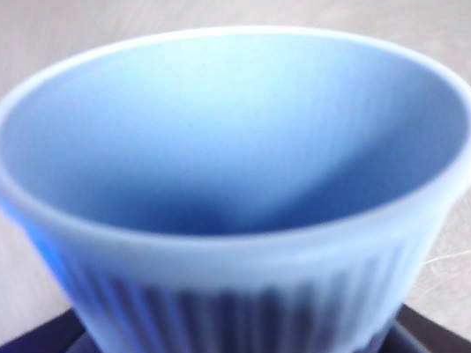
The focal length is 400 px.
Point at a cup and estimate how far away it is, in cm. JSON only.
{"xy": [235, 214], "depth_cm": 12.6}
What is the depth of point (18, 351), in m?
0.07
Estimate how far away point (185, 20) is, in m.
0.25
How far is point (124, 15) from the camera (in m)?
0.23
